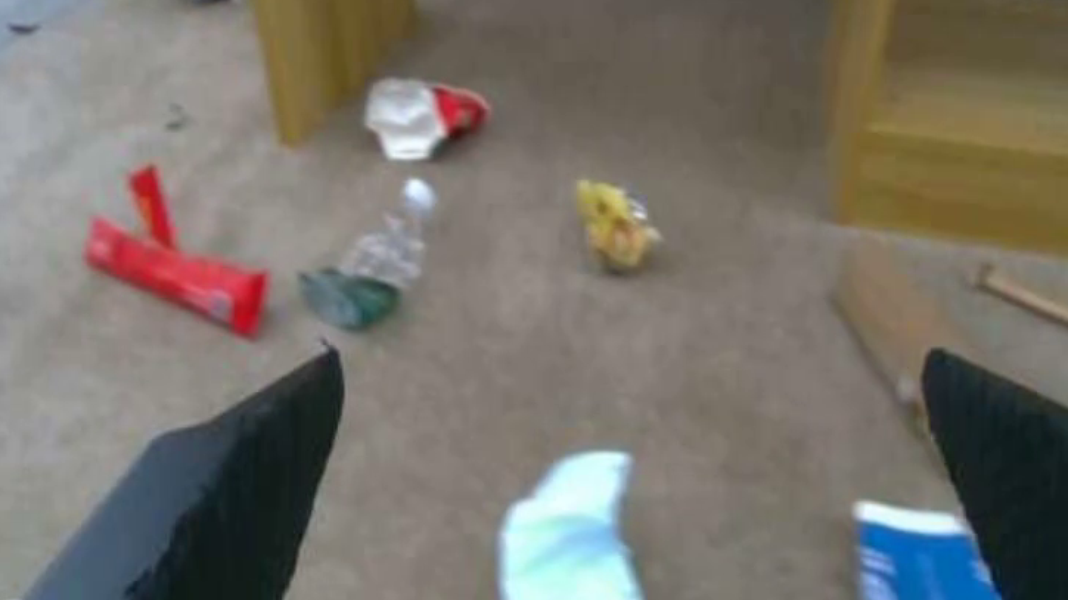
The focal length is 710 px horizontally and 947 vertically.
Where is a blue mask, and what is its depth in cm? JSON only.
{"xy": [570, 562], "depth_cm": 47.9}
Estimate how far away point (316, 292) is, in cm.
68.9
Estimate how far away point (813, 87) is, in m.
1.01
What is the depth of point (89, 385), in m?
0.64
